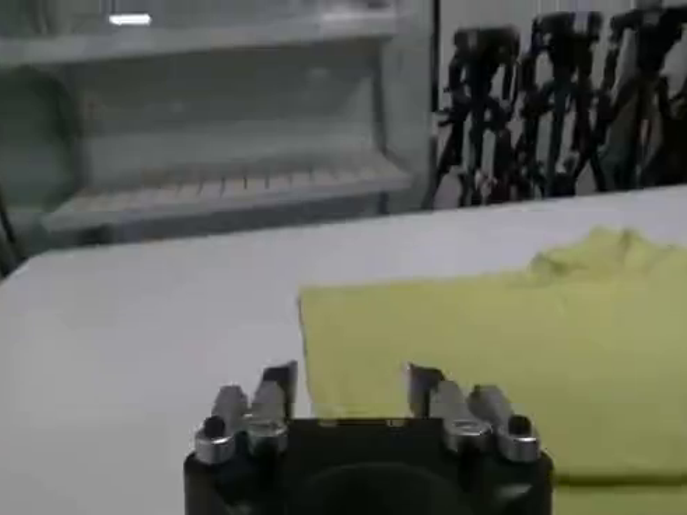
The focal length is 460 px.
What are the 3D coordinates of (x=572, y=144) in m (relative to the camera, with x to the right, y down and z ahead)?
(0.735, -0.361, 1.511)

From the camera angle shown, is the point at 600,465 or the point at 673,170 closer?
the point at 600,465

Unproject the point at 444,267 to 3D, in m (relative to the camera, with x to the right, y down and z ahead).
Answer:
(0.117, 0.012, 0.545)

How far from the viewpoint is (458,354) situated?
390 mm

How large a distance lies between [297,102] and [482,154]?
0.562 metres

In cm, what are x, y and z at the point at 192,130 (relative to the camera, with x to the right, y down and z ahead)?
(-45.2, -37.8, 136.3)

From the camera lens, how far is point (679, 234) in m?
0.593

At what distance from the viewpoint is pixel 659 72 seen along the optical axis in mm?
1358

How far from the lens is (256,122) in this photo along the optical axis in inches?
54.81

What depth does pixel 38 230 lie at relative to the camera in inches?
40.63

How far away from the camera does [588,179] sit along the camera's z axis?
1.653 meters

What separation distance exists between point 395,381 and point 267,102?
1.190 m

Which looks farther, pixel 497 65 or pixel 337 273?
pixel 497 65

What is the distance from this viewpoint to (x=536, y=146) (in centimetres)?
136.0

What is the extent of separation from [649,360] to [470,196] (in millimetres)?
966

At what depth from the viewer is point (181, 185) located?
3.938ft

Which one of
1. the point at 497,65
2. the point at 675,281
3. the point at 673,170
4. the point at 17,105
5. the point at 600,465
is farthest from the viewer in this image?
the point at 673,170

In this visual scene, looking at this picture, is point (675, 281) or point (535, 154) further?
point (535, 154)

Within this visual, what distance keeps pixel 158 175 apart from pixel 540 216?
1.039m

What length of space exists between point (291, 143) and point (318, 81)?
19.8 cm

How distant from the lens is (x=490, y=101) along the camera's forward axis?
48.42 inches

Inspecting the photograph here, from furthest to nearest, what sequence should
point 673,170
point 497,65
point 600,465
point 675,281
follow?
point 673,170
point 497,65
point 675,281
point 600,465

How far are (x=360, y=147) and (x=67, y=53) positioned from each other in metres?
0.820
